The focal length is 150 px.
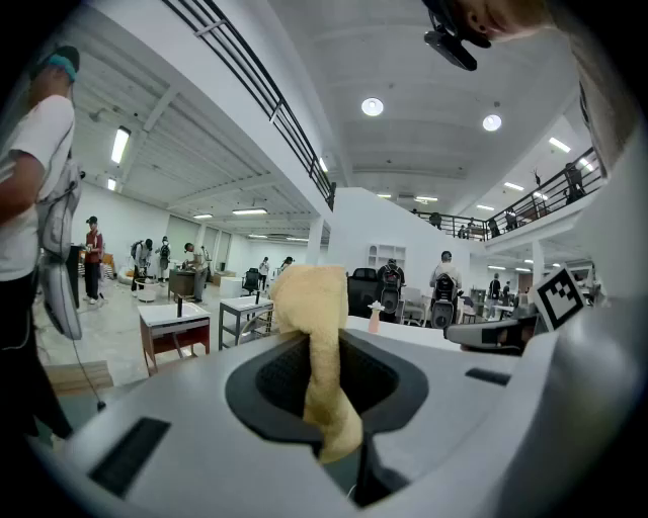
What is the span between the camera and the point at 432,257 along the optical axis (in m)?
3.590

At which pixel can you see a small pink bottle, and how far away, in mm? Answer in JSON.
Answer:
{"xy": [375, 319], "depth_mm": 807}

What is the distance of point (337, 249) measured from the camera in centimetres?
434.8

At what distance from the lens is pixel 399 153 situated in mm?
5172

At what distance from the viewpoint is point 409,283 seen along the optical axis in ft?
11.865

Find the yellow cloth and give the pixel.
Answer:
(316, 315)

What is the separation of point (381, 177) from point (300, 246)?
17.283 ft

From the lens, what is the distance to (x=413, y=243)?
3.776 m

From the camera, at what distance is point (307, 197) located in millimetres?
2859

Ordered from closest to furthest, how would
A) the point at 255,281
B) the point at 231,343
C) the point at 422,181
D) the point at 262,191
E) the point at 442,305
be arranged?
the point at 231,343 < the point at 442,305 < the point at 262,191 < the point at 255,281 < the point at 422,181

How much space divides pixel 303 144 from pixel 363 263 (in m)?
3.220

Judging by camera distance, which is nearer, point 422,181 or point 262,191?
point 262,191

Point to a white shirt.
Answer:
[51, 130]

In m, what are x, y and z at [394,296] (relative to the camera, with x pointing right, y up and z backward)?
(1.219, -0.710, -2.396)

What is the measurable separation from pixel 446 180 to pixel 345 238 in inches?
249.65

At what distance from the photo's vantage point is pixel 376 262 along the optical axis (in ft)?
12.618

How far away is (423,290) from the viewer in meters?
3.506

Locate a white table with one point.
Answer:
(436, 340)

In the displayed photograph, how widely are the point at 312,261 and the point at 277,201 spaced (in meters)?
1.766

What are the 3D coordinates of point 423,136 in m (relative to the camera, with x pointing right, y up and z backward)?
(3.601, 4.258, -3.987)

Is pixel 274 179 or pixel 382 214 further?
pixel 382 214
